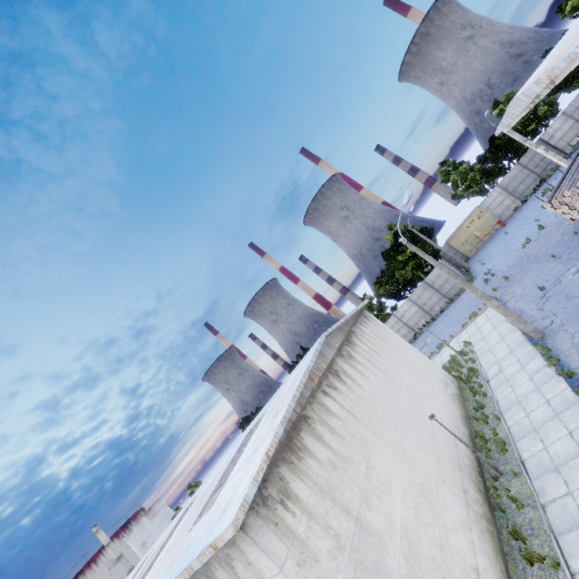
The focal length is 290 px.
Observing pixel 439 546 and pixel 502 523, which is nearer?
pixel 439 546

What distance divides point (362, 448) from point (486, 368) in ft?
41.0

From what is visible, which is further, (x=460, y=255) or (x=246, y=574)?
(x=460, y=255)

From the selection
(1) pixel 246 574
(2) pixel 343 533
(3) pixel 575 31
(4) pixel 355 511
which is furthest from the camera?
(3) pixel 575 31

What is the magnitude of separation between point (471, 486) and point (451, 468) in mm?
892

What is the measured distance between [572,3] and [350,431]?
53064 mm

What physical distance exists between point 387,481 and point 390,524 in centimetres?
128

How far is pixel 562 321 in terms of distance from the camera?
14844 mm

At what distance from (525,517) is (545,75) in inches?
800

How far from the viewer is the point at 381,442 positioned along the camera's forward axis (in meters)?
10.6

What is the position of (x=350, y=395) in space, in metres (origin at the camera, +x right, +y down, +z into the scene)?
(2.49, 4.33, 11.80)

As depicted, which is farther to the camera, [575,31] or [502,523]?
[575,31]

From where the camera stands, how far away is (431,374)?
17891 millimetres

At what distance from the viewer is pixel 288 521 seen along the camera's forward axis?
6730mm

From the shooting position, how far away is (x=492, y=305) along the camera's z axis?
1583 cm

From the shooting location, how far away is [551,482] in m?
9.75

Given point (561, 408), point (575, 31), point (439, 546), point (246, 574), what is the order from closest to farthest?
point (246, 574) < point (439, 546) < point (561, 408) < point (575, 31)

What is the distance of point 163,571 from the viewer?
30.5 feet

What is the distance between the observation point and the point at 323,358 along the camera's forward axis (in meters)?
12.9

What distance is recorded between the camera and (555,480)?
9703 mm

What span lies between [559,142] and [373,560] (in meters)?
45.5

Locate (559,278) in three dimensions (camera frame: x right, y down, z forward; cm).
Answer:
(1654, -69, 1773)

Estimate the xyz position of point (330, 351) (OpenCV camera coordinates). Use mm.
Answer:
(1947, 2932, 13695)
